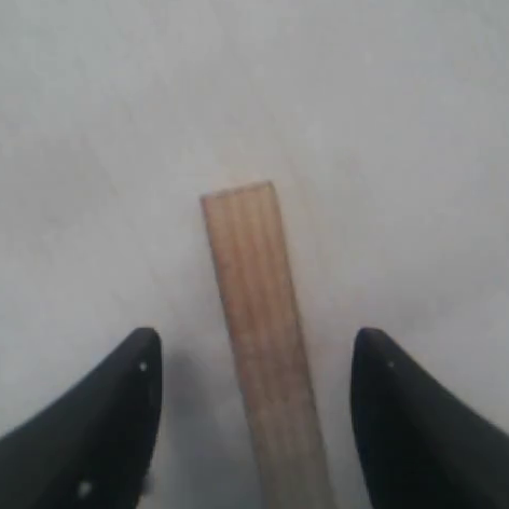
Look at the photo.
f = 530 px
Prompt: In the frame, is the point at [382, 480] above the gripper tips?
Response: No.

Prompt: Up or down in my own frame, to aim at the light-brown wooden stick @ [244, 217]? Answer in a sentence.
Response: The gripper, to aim squarely at the light-brown wooden stick, must move in the image up.

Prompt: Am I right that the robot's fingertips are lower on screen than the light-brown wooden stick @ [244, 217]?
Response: Yes.

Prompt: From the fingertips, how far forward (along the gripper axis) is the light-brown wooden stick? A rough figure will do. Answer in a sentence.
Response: For the fingertips to be even with the light-brown wooden stick, the arm must advance 2 centimetres.

